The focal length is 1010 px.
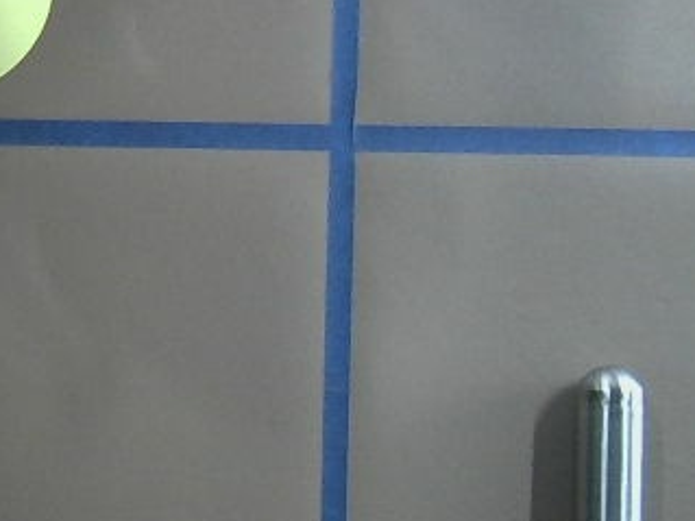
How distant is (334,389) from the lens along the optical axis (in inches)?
14.78

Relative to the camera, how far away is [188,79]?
37.9 cm

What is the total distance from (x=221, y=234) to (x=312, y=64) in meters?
0.071

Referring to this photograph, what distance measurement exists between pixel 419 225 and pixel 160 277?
0.322 feet

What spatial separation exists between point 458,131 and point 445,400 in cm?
9.9

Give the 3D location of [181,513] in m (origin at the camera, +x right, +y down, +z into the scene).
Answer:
(-0.062, 0.094, 0.368)

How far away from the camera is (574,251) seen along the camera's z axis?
0.385 m

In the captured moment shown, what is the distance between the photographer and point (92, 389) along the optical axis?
0.369m

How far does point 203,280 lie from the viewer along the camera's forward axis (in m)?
0.375

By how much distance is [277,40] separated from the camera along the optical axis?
0.383 m

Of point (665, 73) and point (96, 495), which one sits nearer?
point (96, 495)

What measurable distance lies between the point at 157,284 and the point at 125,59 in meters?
0.083

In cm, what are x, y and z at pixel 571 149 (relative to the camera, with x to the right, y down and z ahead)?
(8.2, -4.0, 38.8)

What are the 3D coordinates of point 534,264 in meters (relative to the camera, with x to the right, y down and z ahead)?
(0.069, 0.002, 0.384)

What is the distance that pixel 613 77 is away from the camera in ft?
1.281

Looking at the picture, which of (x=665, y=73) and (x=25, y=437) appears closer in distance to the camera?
(x=25, y=437)

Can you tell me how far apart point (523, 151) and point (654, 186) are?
0.164 feet

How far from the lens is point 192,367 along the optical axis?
1.220 feet

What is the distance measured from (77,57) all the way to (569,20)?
0.595 feet

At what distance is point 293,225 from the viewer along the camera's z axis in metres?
0.379
